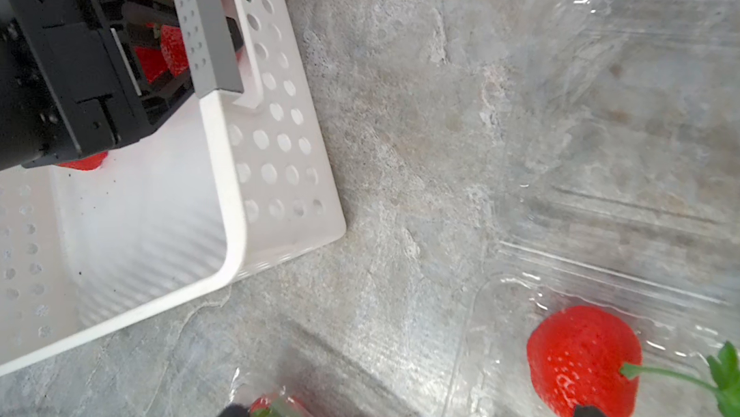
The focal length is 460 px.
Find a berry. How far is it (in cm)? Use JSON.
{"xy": [581, 343], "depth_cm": 16.6}
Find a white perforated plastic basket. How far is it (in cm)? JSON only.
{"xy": [100, 246], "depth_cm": 34.3}
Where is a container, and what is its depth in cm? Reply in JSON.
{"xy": [704, 206], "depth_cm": 17.2}
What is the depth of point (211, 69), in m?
0.173
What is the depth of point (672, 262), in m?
0.176
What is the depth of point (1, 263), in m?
0.329
